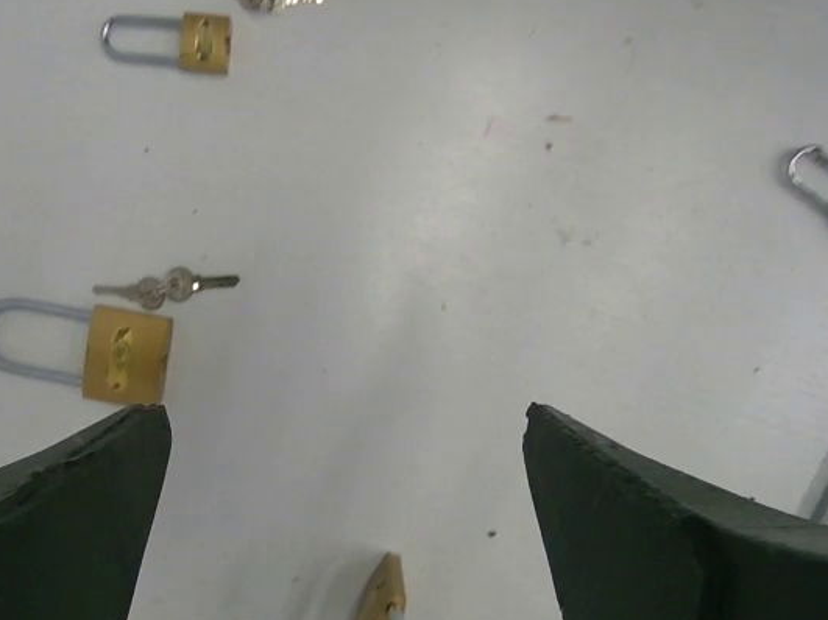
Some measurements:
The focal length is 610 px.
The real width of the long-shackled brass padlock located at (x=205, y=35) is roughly 1 inch.
